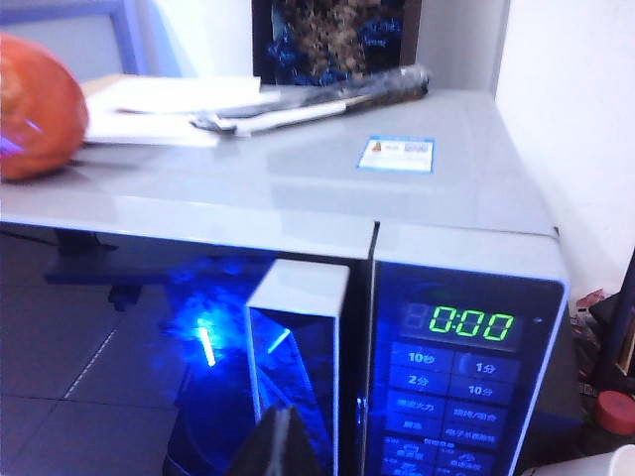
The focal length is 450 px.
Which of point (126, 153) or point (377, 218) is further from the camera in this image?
point (126, 153)

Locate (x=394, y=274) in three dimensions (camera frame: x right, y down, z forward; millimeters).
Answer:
(30, 16, 190)

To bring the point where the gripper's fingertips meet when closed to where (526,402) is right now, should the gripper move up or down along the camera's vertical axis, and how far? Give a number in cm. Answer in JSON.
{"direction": "down", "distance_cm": 3.9}

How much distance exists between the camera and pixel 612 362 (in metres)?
0.407

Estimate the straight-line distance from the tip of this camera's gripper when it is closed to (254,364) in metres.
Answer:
0.092

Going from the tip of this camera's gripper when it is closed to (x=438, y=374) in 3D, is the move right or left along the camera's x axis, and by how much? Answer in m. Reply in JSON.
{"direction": "right", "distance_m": 0.062}

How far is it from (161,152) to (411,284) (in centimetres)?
19.5

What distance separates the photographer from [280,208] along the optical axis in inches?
8.89

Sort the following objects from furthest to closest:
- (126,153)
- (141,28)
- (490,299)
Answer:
(141,28)
(126,153)
(490,299)

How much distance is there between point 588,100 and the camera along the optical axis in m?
0.502

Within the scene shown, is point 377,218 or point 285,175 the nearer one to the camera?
point 377,218

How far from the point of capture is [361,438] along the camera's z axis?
24.2 centimetres

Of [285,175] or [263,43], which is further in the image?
[263,43]

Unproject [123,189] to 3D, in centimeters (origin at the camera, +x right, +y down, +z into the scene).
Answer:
(-10.9, -2.5, 24.8)

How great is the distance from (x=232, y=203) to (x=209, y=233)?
0.029m

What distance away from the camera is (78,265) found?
228mm

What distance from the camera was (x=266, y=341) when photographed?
177 mm

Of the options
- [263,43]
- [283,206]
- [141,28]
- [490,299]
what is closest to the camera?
[490,299]

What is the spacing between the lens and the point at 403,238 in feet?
0.655

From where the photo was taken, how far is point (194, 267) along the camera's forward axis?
21.1 centimetres

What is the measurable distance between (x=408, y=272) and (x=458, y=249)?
0.024m

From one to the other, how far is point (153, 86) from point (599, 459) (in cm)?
48.6

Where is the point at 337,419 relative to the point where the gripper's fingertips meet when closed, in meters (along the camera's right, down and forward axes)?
(0.015, 0.041, 0.096)

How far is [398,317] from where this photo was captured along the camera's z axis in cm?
20.1

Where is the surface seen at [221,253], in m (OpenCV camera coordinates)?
(-0.046, 0.008, 0.204)

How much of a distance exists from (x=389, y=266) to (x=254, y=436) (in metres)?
0.114

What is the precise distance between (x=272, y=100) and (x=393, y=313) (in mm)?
244
